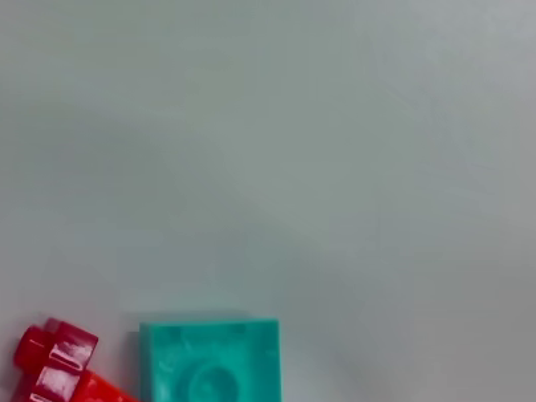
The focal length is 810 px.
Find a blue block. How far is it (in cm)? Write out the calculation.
Location: (210, 373)
Edges: (142, 392), (280, 389)
Size in pixels = √((280 - 142)² + (392 - 389)²) = 138 px
Real size ≈ 3.2 cm
Distance = focal length · real size / size in pixels = 810 · 3.2 / 138 = 18.8 cm
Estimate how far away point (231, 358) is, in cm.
18.7
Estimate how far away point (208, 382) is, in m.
0.18
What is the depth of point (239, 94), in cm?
20.8
